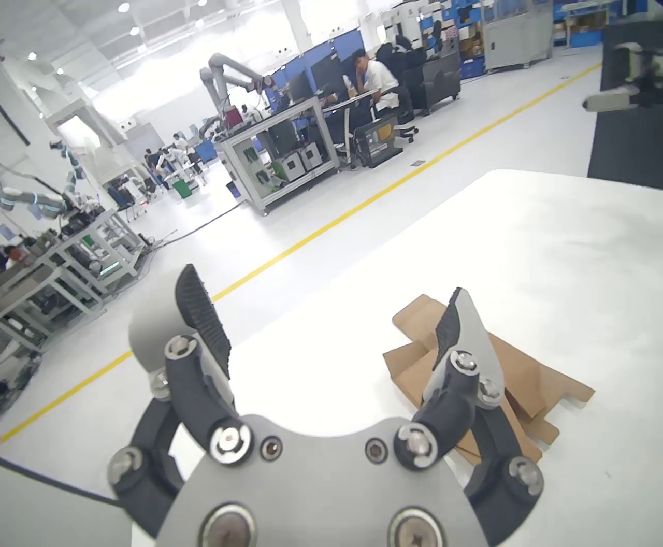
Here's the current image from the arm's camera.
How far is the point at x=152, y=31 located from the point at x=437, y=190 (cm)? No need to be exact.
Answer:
Roughly 731 cm.
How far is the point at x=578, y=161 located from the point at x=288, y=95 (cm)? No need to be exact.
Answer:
Roughly 291 cm.
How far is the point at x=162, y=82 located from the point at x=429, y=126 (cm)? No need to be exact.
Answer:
Roughly 605 cm.
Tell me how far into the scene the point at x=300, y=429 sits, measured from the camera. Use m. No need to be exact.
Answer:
Depth: 0.33 m.
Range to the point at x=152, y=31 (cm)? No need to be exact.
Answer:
About 491 cm from the camera.
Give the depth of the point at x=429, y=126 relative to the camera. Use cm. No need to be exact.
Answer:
About 325 cm from the camera.
